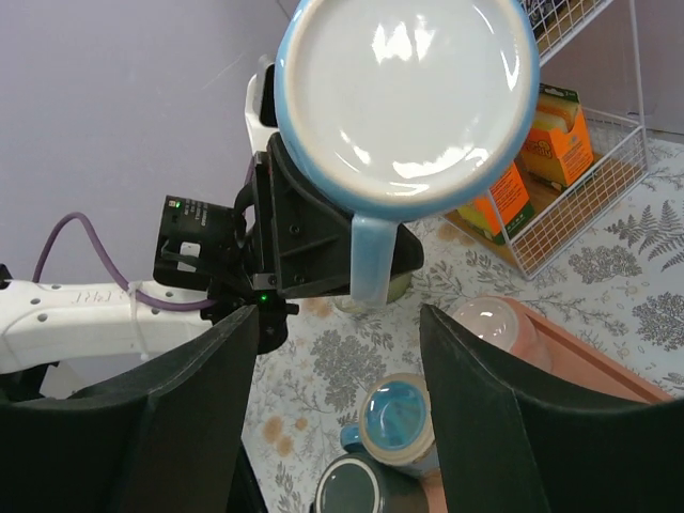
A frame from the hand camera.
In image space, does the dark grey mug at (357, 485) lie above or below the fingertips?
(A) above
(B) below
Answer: B
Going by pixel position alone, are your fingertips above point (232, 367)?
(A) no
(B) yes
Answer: B
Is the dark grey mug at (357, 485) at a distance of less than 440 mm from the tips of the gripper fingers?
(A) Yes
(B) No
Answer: A
